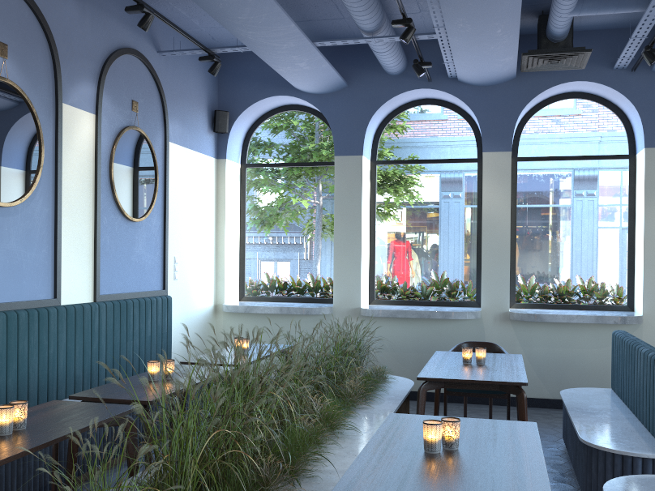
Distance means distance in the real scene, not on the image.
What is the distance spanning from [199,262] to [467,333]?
3009 mm

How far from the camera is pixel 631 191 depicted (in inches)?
306

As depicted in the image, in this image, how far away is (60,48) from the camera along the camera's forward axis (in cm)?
541

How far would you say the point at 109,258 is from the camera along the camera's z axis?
6083 mm

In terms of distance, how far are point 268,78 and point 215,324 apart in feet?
9.50

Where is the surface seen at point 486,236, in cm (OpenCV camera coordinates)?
(169, -9, 765)

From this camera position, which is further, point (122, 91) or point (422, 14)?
point (422, 14)

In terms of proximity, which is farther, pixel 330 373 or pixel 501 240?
pixel 501 240

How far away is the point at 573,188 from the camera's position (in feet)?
26.0

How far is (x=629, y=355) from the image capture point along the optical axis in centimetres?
527

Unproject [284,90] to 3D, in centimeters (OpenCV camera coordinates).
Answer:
(-48, -176, 822)

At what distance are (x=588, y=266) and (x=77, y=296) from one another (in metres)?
5.31

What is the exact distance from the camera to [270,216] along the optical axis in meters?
8.75

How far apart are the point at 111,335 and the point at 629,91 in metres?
5.56

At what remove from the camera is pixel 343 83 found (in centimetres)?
790

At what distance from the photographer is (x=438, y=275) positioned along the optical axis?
825 centimetres

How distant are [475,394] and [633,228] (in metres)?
3.01

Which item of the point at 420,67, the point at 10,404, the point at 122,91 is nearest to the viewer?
the point at 10,404

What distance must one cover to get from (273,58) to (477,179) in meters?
2.80

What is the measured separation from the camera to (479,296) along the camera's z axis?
8121 mm

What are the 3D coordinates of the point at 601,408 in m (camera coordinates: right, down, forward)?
(2.00, 1.19, 5.25)

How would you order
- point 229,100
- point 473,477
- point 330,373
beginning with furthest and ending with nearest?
point 229,100 > point 330,373 > point 473,477

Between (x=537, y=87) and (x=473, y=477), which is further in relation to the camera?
(x=537, y=87)
